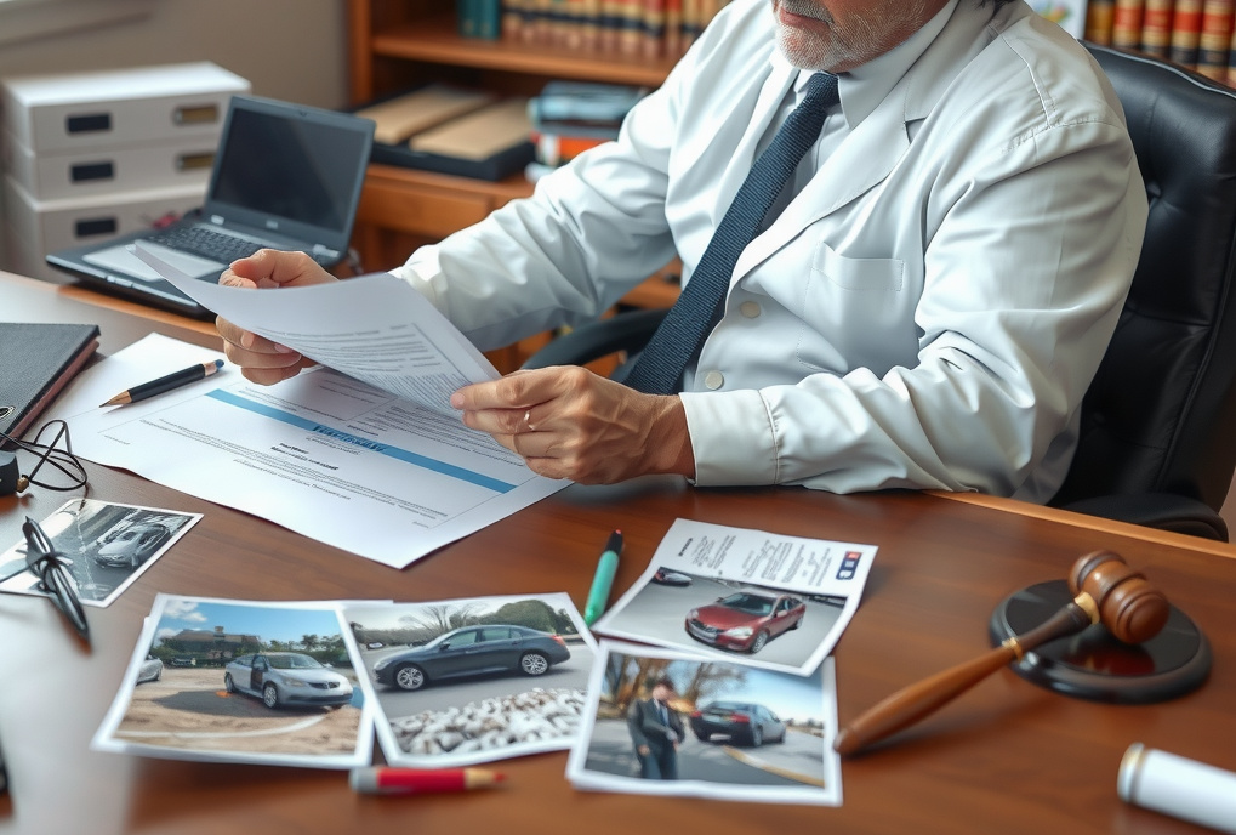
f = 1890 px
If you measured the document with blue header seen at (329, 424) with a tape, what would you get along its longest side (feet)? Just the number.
1.2
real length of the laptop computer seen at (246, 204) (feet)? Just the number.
1.1
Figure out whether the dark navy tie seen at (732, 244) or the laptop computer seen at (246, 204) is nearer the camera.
dark navy tie
